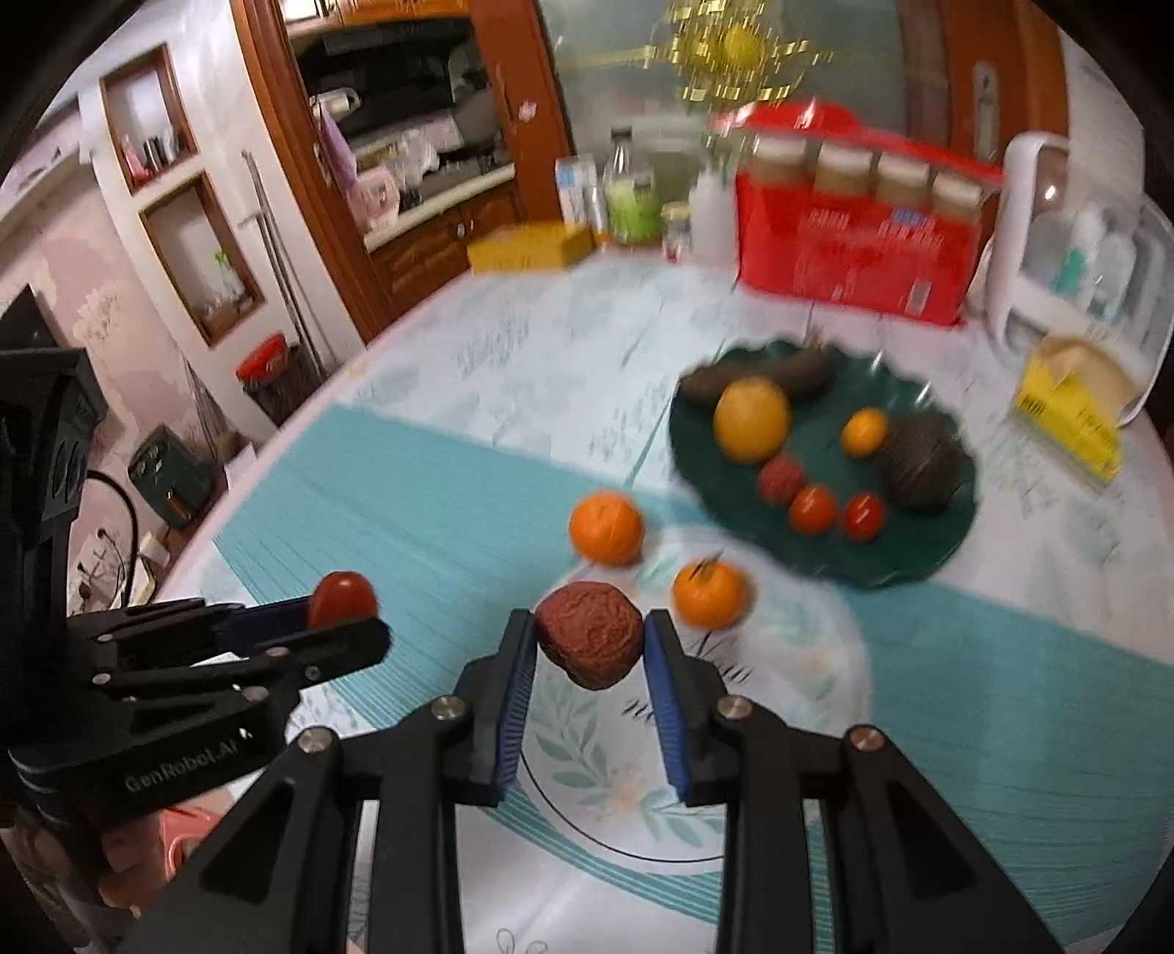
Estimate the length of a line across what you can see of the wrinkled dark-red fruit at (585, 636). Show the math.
Actual size ≈ 2.6 cm
Edges: (557, 665), (626, 596)
Apparent size = √((626 − 557)² + (665 − 596)²) = 98 px
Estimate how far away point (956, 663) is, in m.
0.184
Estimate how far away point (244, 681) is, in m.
0.080
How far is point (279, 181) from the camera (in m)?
0.830
